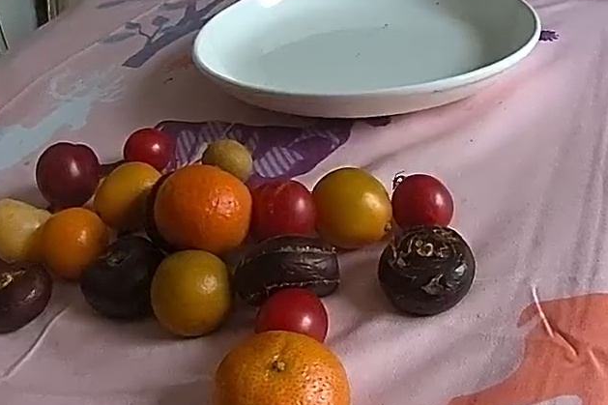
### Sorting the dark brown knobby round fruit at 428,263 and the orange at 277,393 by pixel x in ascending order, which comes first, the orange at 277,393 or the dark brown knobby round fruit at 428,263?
The orange

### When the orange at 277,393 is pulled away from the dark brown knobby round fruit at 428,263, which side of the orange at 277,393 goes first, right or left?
Left

